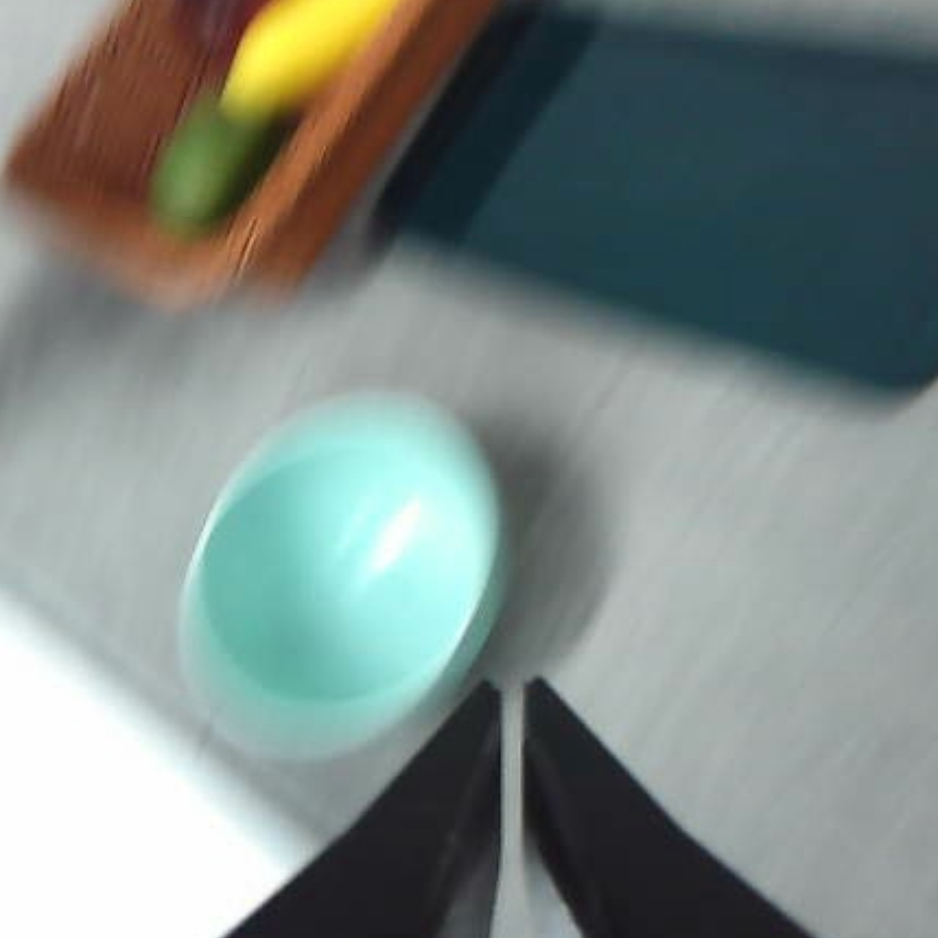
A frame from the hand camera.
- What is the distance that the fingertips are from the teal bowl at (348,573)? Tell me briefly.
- 286 mm, roughly.
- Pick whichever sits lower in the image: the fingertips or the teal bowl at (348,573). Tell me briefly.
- The fingertips are lower in the image.
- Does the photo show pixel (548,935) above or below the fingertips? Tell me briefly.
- In the photo, pixel (548,935) is below the fingertips.
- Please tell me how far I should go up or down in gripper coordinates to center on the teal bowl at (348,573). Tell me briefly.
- Shift 110 mm down.
